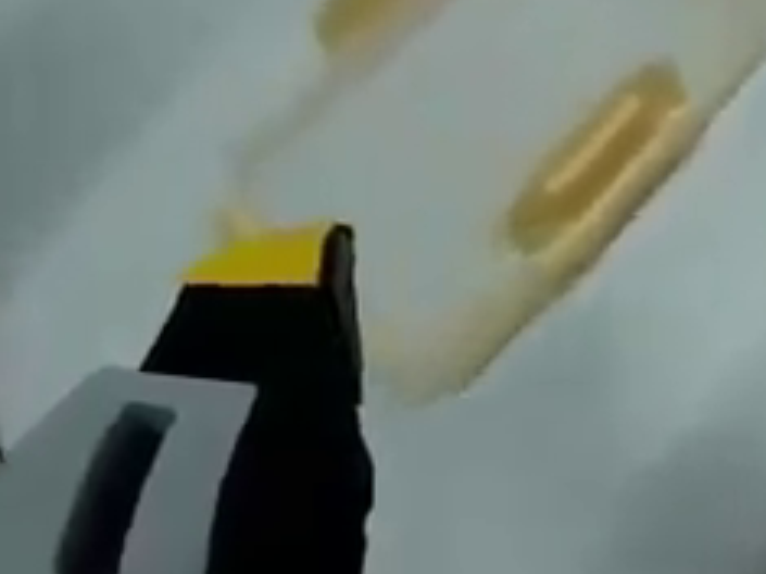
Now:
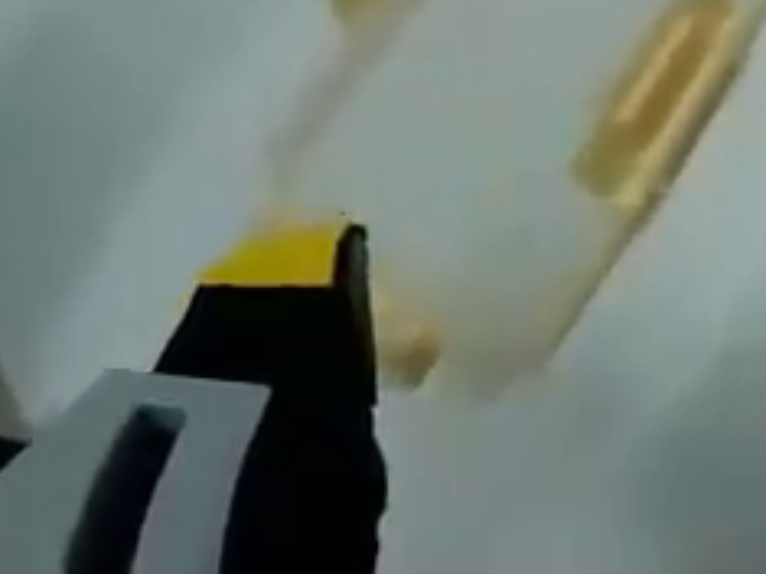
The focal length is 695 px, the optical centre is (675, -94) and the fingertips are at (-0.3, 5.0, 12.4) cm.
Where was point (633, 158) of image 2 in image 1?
[560, 226]
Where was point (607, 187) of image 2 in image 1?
[531, 248]
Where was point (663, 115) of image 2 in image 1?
[595, 192]
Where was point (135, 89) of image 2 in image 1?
[120, 75]
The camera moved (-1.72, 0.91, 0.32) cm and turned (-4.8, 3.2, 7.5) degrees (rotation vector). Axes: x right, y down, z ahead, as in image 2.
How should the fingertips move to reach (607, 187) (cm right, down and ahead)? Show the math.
In image 1: (531, 248)
Lens distortion: too large to triangulate
Depth ≈ 15.1 cm
Right of the camera ≈ -1.6 cm
Down from the camera ≈ 6.5 cm
From the fingertips = (right, down, depth) - fingertips = (-1.6, 6.5, 15.1) - (-0.3, 5.0, 12.4) = (-1.3, 1.5, 2.7) cm
If I closed now, would that point be between the fingertips? no
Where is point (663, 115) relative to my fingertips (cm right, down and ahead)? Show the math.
In image 1: (595, 192)
Lens distortion: significant, but it mostly cancels in the depth
With the camera's turn undone = (595, 192) rotated by (4.8, -3.2, -7.5) degrees = (592, 138)
Disparity in x = 592 - 663 = -71 px
Pixels from centre = 592 - 675 = -83 px
Depth = (focal length × move right - pixels from centre × move ahead) / disparity = (695 × (-1.72) - (-83) × 0.32) / (-71) = (-1195.4 - (-26.56)) / (-71) = -1168.84 / (-71) = 16.5 cm
Right of the camera = (x - centre x) × depth / focal length = (663 - 675) × 16.5 / 695 = -0.3 cm
Down from the camera = (y - centre y) × depth / focal length = (115 - (-94)) × 16.5 / 695 = 5.0 cm
From the fingertips = (right, down, depth) - fingertips = (-0.3, 5.0, 16.5) - (-0.3, 5.0, 12.4) = (0.0, 0.0, 4.1) cm
If I closed now, would that point be between the fingertips? no
